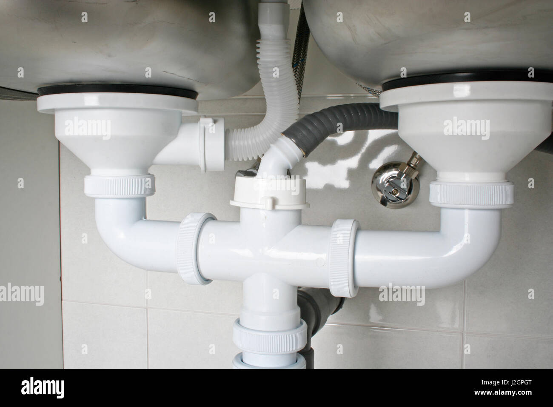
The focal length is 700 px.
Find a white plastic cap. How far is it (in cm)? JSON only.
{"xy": [473, 194], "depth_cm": 47.9}
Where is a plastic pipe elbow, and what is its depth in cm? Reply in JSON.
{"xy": [429, 251], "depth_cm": 49.3}
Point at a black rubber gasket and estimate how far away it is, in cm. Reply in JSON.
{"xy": [116, 89], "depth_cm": 50.5}
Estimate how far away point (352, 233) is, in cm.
49.9
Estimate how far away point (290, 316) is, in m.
0.522
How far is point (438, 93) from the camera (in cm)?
45.8
